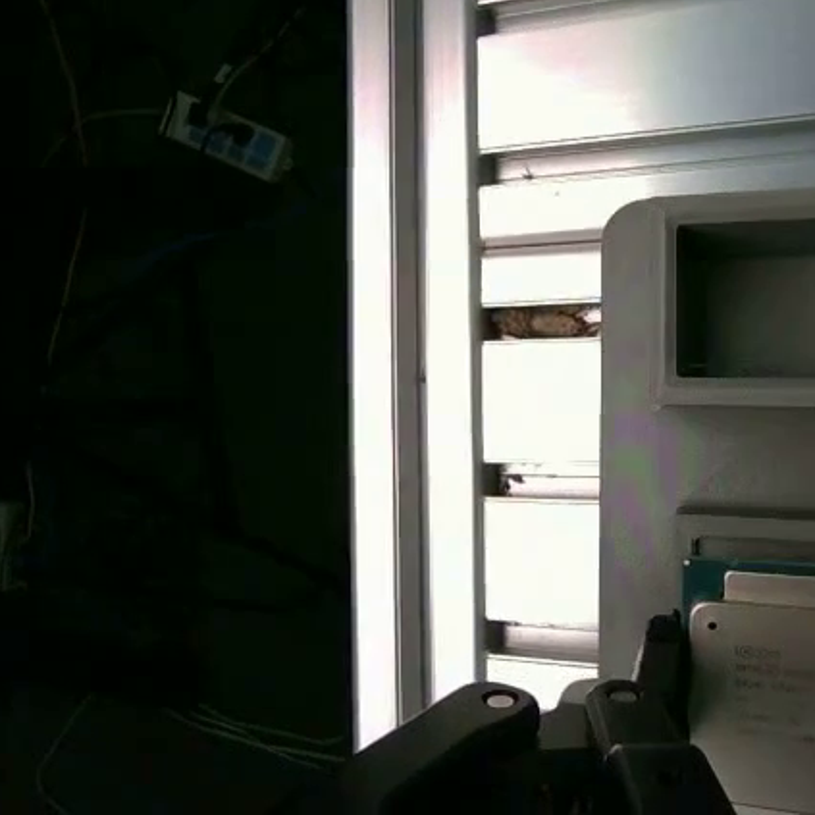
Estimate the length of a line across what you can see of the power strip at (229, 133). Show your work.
Actual span: about 7.0 cm
Opposite edges: (218, 160), (237, 116)
Apparent span = sqrt((237 - 218)^2 + (160 - 116)^2) = 48 px
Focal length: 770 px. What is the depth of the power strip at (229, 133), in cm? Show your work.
Distance from the camera = focal length * actual span / apparent span = 770 * 7.0 / 48 = 112.3 cm
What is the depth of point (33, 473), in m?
1.246
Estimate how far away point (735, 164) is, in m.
0.166
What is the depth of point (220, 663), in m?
1.106
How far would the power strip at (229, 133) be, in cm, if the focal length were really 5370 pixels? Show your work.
Distance from the camera = focal length * actual span / apparent span = 5370 * 7.0 / 48 = 783.1 cm
